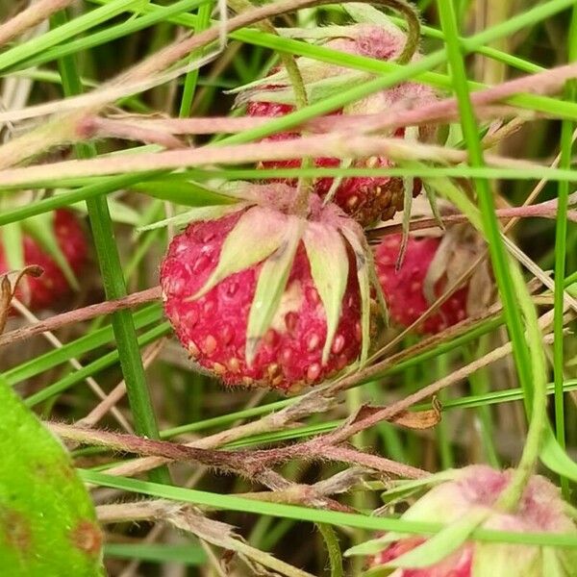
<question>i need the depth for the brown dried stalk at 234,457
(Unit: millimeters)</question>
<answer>The camera is 112 millimeters from the brown dried stalk at 234,457.</answer>
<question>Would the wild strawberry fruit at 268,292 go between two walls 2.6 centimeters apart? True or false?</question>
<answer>True</answer>
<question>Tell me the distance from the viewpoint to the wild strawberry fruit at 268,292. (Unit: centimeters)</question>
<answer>The camera is 10.3 centimeters from the wild strawberry fruit at 268,292.</answer>
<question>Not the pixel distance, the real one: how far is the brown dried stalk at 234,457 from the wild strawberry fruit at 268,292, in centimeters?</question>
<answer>1.4 centimeters or so.</answer>
